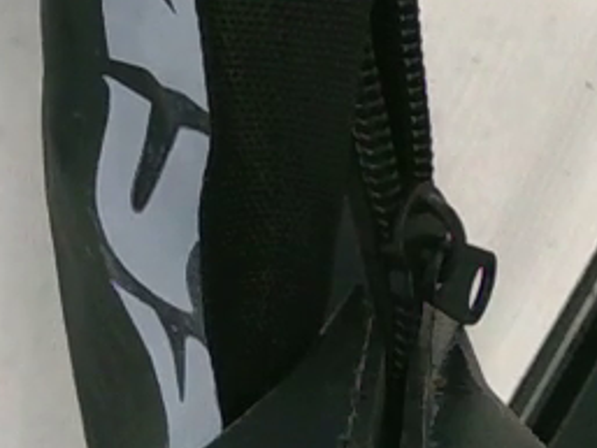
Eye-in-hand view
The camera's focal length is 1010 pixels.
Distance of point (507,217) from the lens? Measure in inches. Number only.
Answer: 12.6
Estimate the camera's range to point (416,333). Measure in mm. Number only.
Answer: 123
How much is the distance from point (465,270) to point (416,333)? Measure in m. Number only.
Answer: 0.010
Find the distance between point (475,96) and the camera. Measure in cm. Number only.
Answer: 29.8
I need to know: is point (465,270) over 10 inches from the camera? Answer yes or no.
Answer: no
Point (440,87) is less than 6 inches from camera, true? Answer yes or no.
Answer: no
